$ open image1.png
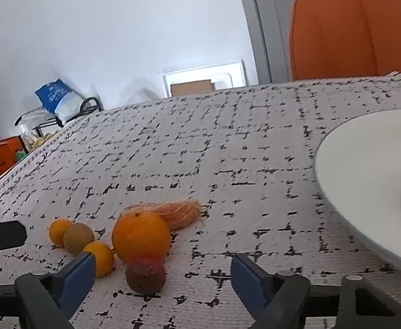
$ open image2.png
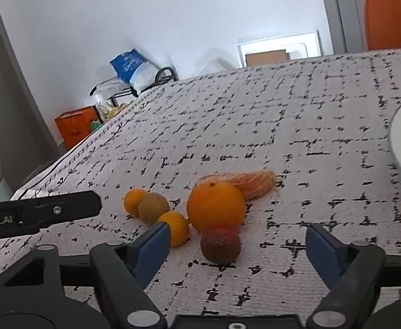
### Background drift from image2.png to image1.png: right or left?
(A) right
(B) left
B

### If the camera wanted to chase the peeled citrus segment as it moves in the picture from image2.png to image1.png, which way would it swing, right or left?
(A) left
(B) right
A

